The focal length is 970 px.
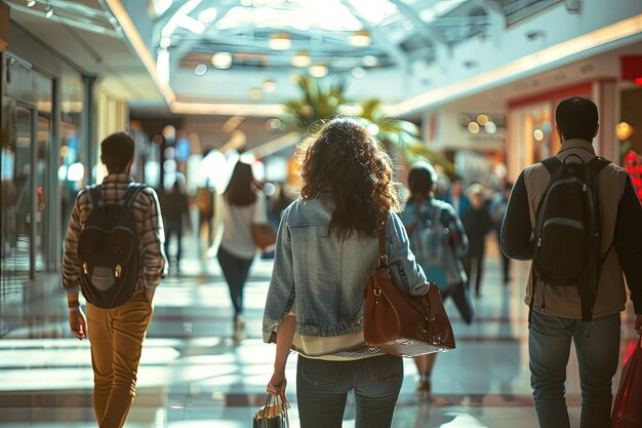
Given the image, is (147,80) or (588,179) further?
(147,80)

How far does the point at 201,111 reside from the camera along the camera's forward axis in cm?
3300

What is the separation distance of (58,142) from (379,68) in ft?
68.9

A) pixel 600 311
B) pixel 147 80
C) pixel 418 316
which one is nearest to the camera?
pixel 418 316

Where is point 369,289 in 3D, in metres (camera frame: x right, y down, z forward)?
(0.17, 0.26, 3.27)

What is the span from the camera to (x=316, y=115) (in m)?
20.6

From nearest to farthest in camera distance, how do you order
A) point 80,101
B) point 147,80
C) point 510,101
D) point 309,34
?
1. point 80,101
2. point 147,80
3. point 510,101
4. point 309,34

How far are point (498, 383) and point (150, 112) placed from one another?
95.2 ft

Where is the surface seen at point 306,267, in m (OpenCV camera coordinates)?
(-0.05, 0.19, 3.38)

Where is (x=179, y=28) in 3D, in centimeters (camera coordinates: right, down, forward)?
(-392, -516, 2683)

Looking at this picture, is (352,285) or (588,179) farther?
(588,179)

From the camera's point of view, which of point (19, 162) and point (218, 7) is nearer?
point (19, 162)

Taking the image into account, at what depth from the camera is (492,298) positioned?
1368 centimetres

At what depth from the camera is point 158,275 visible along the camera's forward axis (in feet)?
15.5

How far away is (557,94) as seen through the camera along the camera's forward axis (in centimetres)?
2080

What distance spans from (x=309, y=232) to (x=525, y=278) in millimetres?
14753

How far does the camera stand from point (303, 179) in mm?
3441

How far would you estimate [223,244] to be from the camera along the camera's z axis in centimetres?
956

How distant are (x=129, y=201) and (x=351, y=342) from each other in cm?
174

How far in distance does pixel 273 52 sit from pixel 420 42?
633cm

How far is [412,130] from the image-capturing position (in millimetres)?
20938

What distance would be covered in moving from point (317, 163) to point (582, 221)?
1335 millimetres

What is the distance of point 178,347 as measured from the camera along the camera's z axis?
350 inches
